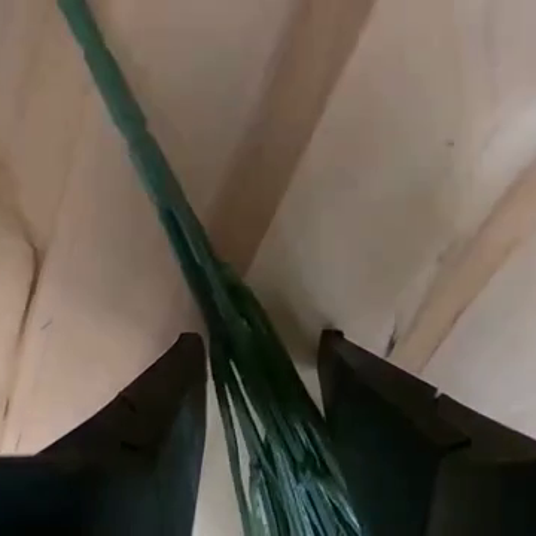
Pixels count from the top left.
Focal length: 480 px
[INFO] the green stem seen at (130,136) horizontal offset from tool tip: 3 centimetres to the left
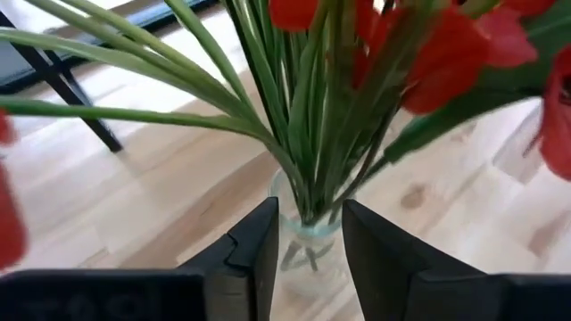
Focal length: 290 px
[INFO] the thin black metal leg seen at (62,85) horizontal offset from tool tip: 22 centimetres to the left
